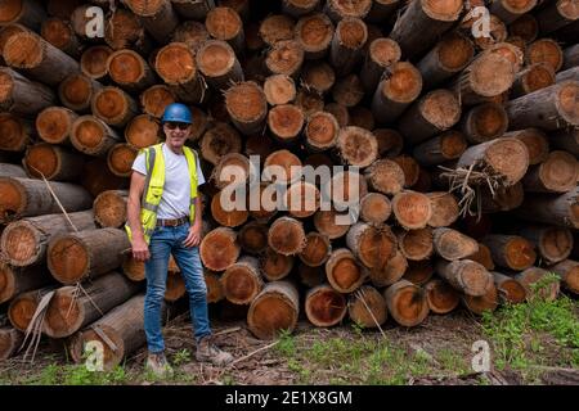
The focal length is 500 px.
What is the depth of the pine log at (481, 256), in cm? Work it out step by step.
Edge pixels: (471, 255), (494, 269)
Real span ≈ 28.0 cm
Apparent span = √((494 - 471)² + (269 - 255)²) = 27 px
Distance = focal length · real span / apparent span = 500 · 28.0 / 27 = 518.5 cm
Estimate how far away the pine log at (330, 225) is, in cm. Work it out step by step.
Edge pixels: (315, 214), (344, 235)
Real span ≈ 35.4 cm
Apparent span = √((344 - 315)² + (235 - 214)²) = 36 px
Distance = focal length · real span / apparent span = 500 · 35.4 / 36 = 491.7 cm
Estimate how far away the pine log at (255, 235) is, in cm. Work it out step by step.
Edge pixels: (253, 221), (253, 254)
Real span ≈ 33.3 cm
Apparent span = 254 - 221 = 33 px
Distance = focal length · real span / apparent span = 500 · 33.3 / 33 = 504.5 cm
